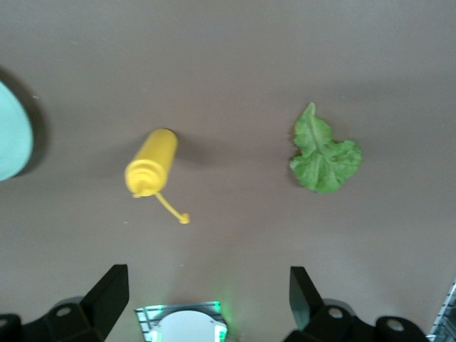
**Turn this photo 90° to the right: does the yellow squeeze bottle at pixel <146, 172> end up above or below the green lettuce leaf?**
Above

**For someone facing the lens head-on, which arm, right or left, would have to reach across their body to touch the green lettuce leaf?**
Right

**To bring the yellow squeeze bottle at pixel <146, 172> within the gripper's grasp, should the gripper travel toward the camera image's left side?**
Yes

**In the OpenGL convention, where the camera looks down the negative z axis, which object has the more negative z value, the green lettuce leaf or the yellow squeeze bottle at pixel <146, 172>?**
The green lettuce leaf

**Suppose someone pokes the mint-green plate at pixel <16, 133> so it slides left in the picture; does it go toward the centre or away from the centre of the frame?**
Away from the centre

